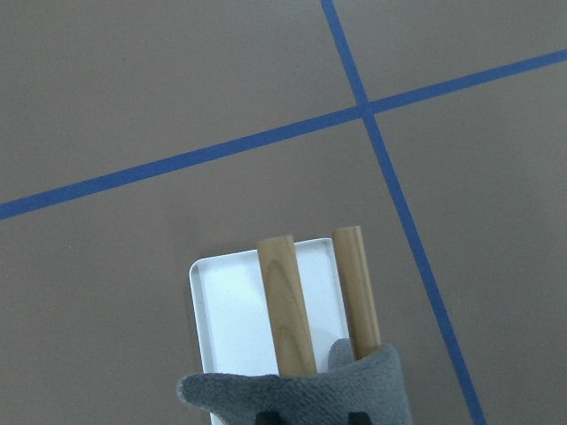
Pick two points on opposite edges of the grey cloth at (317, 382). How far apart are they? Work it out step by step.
Actual size ~ 9.9 cm
Endpoints: (180, 382), (402, 382)
Apparent size = 402 - 180 = 222 px
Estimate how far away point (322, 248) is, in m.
0.301
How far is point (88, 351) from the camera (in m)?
0.263
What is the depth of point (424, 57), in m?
0.343
